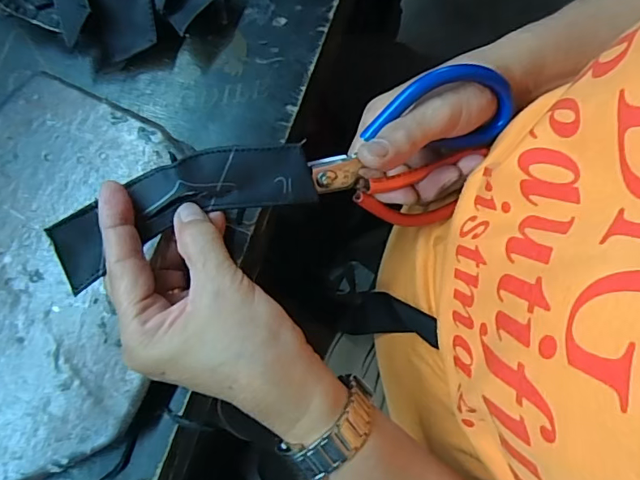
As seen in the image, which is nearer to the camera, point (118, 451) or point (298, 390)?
point (298, 390)

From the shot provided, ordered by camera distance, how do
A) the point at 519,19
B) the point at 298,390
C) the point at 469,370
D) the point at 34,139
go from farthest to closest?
the point at 519,19, the point at 34,139, the point at 469,370, the point at 298,390

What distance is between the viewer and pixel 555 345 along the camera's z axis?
179 mm

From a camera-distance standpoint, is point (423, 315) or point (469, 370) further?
point (423, 315)

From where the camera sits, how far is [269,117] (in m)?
0.325

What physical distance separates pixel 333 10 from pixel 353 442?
290 millimetres

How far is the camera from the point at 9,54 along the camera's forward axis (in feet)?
1.095

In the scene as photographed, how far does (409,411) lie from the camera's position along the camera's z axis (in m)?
0.327

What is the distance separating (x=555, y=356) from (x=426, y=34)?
1.083m

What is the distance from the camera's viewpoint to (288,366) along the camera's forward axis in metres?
0.212

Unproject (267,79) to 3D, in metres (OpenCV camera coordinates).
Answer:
(-0.038, -0.114, 0.332)

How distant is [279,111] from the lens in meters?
0.326

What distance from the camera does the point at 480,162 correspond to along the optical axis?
28.4 centimetres

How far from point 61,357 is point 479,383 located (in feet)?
0.761

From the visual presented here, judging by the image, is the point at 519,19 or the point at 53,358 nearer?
the point at 53,358

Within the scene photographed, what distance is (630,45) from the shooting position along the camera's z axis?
0.208 m

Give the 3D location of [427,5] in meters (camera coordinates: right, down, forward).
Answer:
(0.259, -0.564, 1.121)

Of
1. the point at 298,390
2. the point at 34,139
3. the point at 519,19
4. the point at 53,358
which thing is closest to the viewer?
the point at 298,390

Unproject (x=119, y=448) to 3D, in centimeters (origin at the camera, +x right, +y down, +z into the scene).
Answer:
(-11.9, 12.4, 27.7)

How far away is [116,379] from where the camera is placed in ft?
0.884

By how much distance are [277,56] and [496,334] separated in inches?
9.43

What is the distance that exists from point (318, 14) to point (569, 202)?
227 millimetres

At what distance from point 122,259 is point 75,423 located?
109mm
